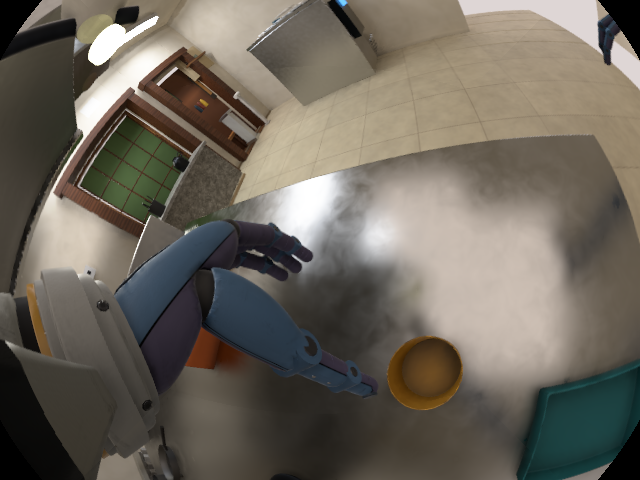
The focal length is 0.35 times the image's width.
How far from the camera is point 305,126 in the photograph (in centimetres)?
305.2

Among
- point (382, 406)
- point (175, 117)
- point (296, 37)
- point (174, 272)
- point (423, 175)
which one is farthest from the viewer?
point (175, 117)

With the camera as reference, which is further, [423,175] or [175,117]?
[175,117]

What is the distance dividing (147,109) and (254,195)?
2404 millimetres

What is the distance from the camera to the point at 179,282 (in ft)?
0.217

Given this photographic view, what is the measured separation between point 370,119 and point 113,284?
3993 mm

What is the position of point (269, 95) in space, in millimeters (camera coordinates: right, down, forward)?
(-1149, -3288, 4206)

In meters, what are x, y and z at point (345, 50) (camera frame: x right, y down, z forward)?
(0.364, -2.707, 2.333)

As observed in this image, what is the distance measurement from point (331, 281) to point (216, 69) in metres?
5.221

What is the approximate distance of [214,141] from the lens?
350.2 cm

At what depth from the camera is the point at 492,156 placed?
1.283 feet

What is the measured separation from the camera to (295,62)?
2648mm

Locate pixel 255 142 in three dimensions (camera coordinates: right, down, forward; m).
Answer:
(-1.321, -1.996, 4.101)

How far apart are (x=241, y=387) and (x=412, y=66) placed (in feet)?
11.948

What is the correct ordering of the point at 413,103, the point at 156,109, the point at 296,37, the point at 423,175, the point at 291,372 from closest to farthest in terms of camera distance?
the point at 291,372 < the point at 423,175 < the point at 413,103 < the point at 296,37 < the point at 156,109

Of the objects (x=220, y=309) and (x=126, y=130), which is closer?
(x=220, y=309)

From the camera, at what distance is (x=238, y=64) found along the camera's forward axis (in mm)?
3429

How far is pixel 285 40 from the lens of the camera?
228.3 centimetres

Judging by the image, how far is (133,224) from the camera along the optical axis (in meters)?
2.306

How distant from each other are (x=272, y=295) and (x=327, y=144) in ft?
7.395

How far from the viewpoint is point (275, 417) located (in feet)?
1.457

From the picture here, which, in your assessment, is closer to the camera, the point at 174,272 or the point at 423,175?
the point at 174,272

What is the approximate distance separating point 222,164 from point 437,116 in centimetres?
316.8
